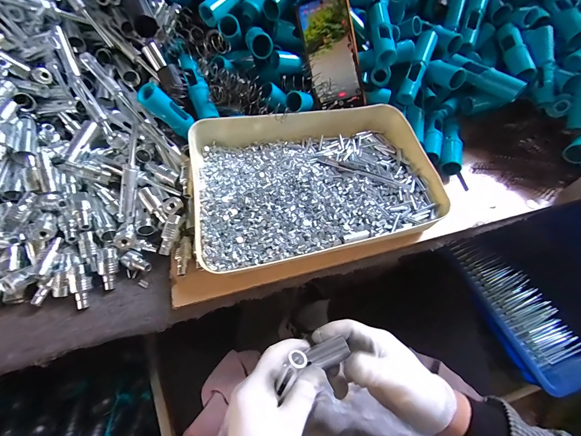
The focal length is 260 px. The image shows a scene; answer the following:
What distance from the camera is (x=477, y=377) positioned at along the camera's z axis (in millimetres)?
564

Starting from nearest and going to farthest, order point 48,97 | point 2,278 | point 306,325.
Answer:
point 2,278 → point 48,97 → point 306,325

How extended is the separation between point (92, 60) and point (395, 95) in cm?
47.8

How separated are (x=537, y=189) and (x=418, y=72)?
261mm

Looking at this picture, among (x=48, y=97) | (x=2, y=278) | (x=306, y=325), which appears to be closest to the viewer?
(x=2, y=278)

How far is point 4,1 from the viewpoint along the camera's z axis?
13.92 inches

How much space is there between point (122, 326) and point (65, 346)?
6.4 cm

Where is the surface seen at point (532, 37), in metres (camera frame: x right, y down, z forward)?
(0.381, -0.284, 0.410)

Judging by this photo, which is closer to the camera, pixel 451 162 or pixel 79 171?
pixel 79 171

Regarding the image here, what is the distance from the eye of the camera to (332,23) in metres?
0.379

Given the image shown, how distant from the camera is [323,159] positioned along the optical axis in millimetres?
407

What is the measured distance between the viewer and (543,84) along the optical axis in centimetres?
40.1

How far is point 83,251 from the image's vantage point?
1.075 feet

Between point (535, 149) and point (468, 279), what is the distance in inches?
10.38

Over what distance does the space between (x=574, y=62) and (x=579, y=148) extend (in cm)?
14.0

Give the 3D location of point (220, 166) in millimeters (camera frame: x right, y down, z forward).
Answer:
(-103, -76, 381)

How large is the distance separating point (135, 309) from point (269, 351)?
173 millimetres

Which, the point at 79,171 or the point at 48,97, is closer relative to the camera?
the point at 79,171

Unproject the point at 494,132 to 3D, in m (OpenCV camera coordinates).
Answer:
(0.340, -0.143, 0.434)

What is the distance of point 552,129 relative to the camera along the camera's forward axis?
0.413 metres

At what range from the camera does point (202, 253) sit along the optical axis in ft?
0.991

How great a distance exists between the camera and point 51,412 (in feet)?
1.324

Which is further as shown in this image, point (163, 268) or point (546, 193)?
point (546, 193)
